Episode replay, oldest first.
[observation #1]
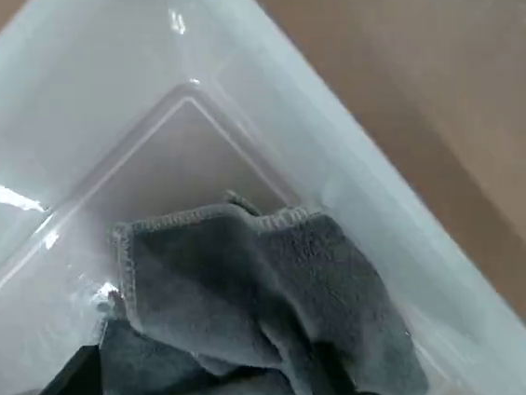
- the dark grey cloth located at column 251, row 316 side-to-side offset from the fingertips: Right: 18 millimeters.
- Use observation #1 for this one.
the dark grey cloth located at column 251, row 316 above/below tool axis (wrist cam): Up: 14 millimeters.
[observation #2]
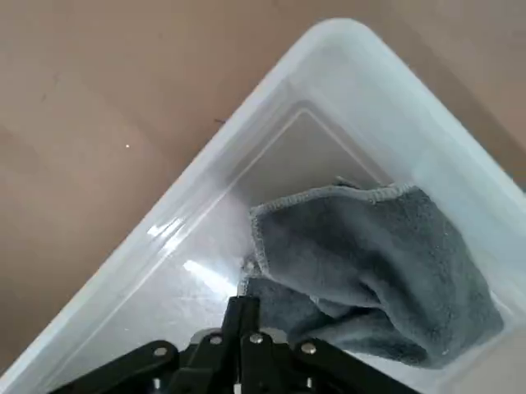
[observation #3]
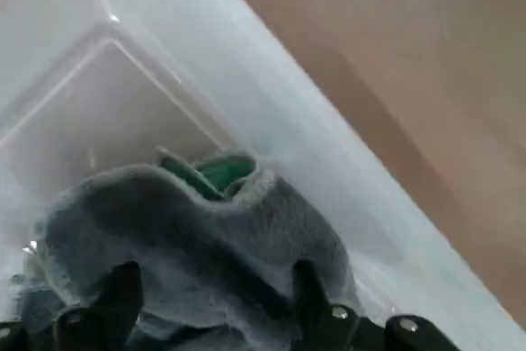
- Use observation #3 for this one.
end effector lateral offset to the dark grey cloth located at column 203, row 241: Left: 6 millimeters.
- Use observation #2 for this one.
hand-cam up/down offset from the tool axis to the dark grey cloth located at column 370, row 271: Up: 11 millimeters.
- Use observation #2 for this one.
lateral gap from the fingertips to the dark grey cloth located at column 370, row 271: Right: 68 millimeters.
